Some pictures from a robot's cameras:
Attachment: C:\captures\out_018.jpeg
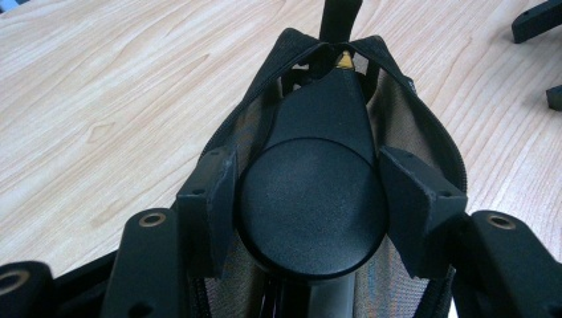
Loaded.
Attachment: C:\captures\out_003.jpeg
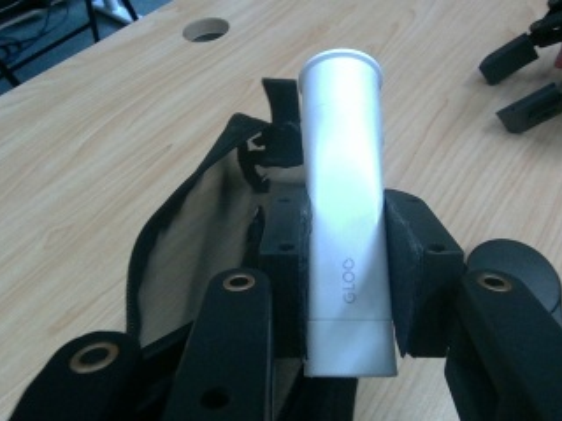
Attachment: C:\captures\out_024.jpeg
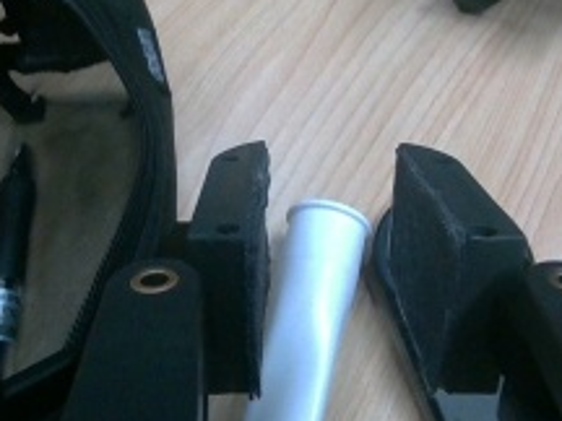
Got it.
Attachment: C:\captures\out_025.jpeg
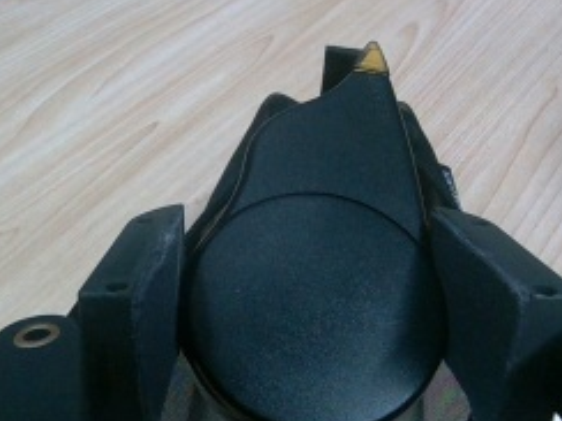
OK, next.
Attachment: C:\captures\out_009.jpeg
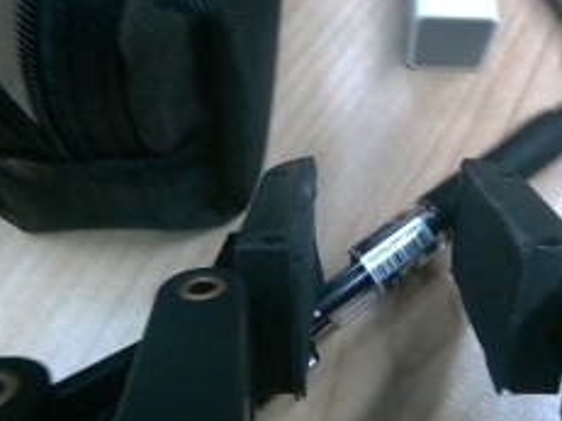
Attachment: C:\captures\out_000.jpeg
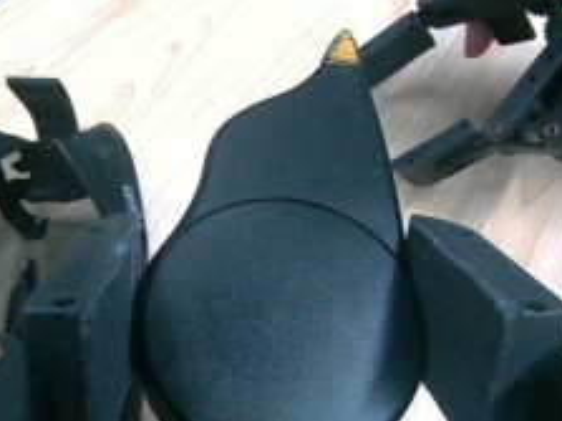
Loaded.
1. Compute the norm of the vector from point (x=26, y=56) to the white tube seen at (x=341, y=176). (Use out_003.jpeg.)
Around 190.5cm.
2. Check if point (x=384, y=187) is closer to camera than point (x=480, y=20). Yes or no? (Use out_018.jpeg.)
Yes
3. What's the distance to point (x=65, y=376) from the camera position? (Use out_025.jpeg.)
5.9cm.
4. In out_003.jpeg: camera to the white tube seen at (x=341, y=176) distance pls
Roughly 10.0cm.
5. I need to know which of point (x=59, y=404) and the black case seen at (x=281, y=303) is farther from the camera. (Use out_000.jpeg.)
That's the black case seen at (x=281, y=303).
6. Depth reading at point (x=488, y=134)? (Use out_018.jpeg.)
That's 19.8cm.
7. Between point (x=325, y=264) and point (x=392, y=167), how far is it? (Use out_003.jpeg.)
~19.1cm
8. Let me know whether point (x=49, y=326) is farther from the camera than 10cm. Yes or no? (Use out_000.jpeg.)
No
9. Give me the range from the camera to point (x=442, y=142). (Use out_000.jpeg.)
I'd estimate 25.1cm.
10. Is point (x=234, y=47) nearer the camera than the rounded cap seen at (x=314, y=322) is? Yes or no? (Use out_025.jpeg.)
No
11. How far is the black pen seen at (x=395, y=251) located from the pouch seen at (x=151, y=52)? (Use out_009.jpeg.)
Around 5.3cm.
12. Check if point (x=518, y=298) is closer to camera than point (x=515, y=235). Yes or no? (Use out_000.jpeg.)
Yes
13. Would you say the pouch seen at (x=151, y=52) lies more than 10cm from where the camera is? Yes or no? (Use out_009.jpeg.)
No
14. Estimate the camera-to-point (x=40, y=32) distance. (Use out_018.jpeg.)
The depth is 25.7cm.
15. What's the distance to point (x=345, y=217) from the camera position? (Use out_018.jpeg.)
Point (x=345, y=217) sits about 8.8cm away.
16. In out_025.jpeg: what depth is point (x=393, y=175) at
Roughly 11.6cm from the viewpoint.
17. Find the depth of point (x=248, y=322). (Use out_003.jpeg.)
I'd say 6.3cm.
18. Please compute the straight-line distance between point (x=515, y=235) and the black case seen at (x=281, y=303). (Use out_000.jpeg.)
~20.9cm
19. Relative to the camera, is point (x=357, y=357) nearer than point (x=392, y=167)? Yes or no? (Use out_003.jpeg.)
Yes
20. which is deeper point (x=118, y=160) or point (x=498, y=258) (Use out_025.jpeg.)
I think point (x=118, y=160).
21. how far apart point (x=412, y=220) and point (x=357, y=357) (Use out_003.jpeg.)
Best guess: 3.3cm.
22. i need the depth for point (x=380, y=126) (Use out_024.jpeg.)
Around 21.7cm.
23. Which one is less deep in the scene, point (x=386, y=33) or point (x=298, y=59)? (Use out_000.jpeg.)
Going with point (x=386, y=33).
